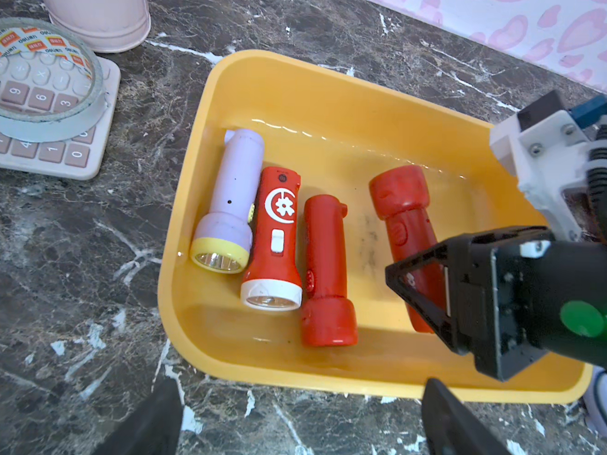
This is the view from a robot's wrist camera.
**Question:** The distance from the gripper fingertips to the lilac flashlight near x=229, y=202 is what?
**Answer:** From the fingertips, the distance to the lilac flashlight near x=229, y=202 comes to 0.174 m.

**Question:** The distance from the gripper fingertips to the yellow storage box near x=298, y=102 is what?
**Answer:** From the fingertips, the distance to the yellow storage box near x=298, y=102 comes to 0.267 m.

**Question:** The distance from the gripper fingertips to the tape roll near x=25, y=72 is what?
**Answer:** From the fingertips, the distance to the tape roll near x=25, y=72 comes to 0.323 m.

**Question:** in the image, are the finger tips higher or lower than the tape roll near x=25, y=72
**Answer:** The finger tips are lower in the image.

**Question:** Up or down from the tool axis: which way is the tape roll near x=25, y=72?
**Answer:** For pointing at the tape roll near x=25, y=72, the required vertical shift in the gripper frame is up.

